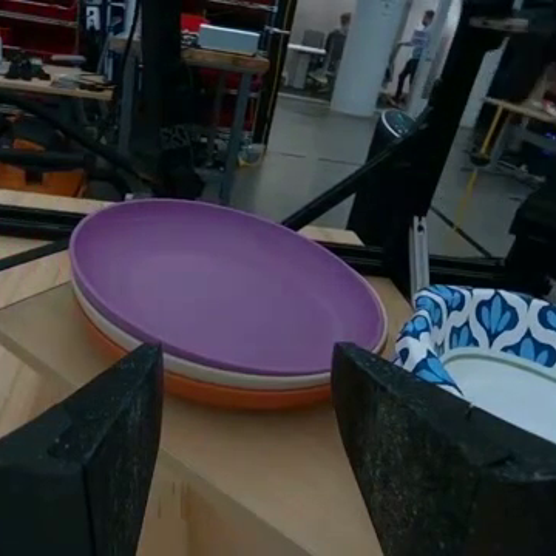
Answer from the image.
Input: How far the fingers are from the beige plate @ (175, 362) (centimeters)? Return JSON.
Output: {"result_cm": 13.4}
